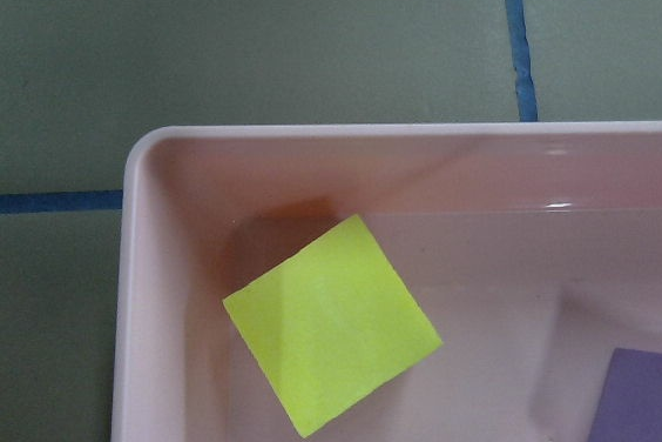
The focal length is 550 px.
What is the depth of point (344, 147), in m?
0.189
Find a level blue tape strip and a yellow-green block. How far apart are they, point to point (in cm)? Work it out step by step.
Level blue tape strip: at (531, 112), depth ≈ 29.3 cm
Yellow-green block: at (332, 323), depth ≈ 21.0 cm
Difference in the image plane ≈ 14.0 cm
Depth difference = 29.3 - 21.0 = 8.3 cm
Straight-line distance = sqrt(difference in the image plane^2 + depth difference^2) = sqrt(14.0^2 + 8.3^2) = 16.3 cm
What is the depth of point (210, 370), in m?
0.242
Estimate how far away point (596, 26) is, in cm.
30.3
